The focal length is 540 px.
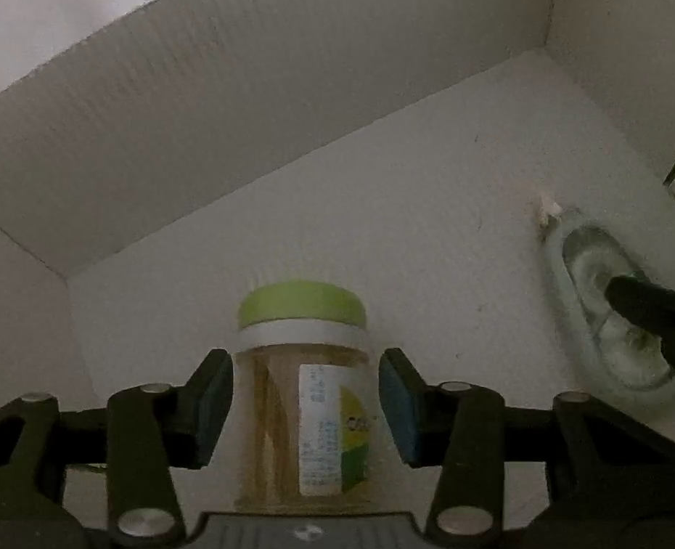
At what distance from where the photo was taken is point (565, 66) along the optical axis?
0.231 metres

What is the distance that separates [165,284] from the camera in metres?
0.220

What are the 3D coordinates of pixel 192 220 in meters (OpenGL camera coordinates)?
(-0.063, 0.023, -0.230)

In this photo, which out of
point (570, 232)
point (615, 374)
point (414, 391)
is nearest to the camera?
point (414, 391)

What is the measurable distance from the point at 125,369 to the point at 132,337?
1.4 cm

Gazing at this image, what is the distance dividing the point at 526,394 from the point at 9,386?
0.563 feet

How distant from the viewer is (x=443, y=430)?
9.6 cm

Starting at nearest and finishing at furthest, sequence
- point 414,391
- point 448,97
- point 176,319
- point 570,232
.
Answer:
point 414,391 < point 570,232 < point 176,319 < point 448,97

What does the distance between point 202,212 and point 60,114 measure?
85 millimetres

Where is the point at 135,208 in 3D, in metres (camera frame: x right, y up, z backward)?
(-0.082, 0.026, -0.210)

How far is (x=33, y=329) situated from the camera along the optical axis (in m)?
0.180

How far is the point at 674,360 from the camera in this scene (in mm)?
104

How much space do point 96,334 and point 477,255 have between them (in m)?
0.160

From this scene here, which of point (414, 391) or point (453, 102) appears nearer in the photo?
point (414, 391)

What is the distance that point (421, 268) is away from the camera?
206 millimetres

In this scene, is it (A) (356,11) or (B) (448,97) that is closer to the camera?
(A) (356,11)

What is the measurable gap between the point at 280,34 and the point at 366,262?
3.60 inches

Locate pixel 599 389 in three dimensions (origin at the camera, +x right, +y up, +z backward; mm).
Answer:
(90, -41, -168)

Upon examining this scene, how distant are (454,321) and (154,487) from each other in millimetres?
146

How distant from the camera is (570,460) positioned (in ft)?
0.232

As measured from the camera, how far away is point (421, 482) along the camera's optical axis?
0.569 ft

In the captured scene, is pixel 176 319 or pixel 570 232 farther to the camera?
pixel 176 319

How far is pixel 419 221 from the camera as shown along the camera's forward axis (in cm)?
21.4
